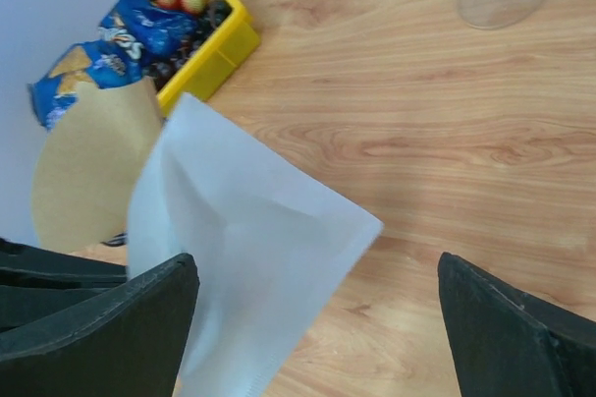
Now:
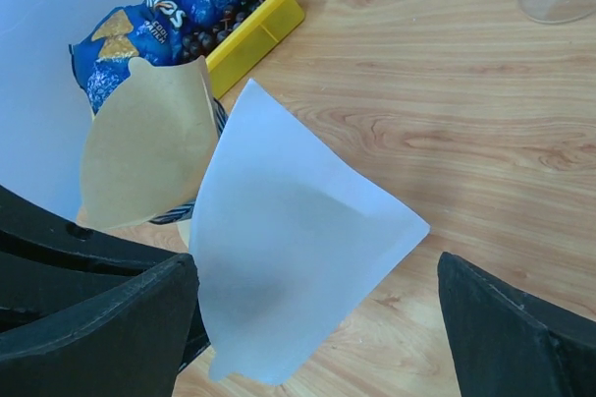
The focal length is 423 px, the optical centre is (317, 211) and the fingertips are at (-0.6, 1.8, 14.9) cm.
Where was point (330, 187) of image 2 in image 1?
[280, 194]
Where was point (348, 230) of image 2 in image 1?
[302, 237]
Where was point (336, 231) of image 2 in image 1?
[291, 239]
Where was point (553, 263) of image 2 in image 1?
[512, 255]
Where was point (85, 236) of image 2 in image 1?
[16, 251]
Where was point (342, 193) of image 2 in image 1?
[292, 199]
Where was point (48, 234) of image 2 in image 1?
out of view
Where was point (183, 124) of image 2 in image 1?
[134, 145]
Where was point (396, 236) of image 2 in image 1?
[346, 239]
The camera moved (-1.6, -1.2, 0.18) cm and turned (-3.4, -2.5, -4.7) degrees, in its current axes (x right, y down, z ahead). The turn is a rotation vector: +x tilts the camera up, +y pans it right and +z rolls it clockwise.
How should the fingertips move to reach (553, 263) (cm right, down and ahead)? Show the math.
Match in image 1: (512, 255)
Lens distortion: small
With the camera's turn undone = (512, 255) rotated by (3.4, 2.5, 4.7) degrees = (530, 247)
Disparity in x = 530 − 553 = -23 px
Pixels from centre = 530 − 317 = 213 px
Depth = (focal length × move right − pixels from centre × move ahead) / disparity = (423 × (-1.6) − 213 × 0.18) / (-23) = (-676.8 − 38.34) / (-23) = -715.14 / (-23) = 31.1 cm
Right of the camera ≈ 17.5 cm
Down from the camera ≈ 3.9 cm
From the fingertips = (right, down, depth) − fingertips = (17.5, 3.9, 31.1) − (-0.6, 1.8, 14.9) = (18.1, 2.1, 16.2) cm
Between the fingers? no
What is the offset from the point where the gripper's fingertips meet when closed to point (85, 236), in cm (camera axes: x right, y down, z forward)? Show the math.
Match in image 1: (16, 251)
Lens distortion: small
With the camera's turn undone = (16, 251) rotated by (3.4, 2.5, 4.7) degrees = (42, 202)
Disparity in x = 42 − 85 = -43 px
Pixels from centre = 42 − 317 = -275 px
Depth = (focal length × move right − pixels from centre × move ahead) / disparity = (423 × (-1.6) − (-275) × 0.18) / (-43) = (-676.8 − (-49.5)) / (-43) = -627.3 / (-43) = 14.6 cm
Right of the camera = (x − centre x) × depth / focal length = (85 − 317) × 14.6 / 423 = -8.0 cm
Down from the camera = (y − centre y) × depth / focal length = (236 − 211) × 14.6 / 423 = 0.9 cm
From the fingertips = (right, down, depth) − fingertips = (-8.0, 0.9, 14.6) − (-0.6, 1.8, 14.9) = (-7.4, -0.9, -0.3) cm
Between the fingers? no
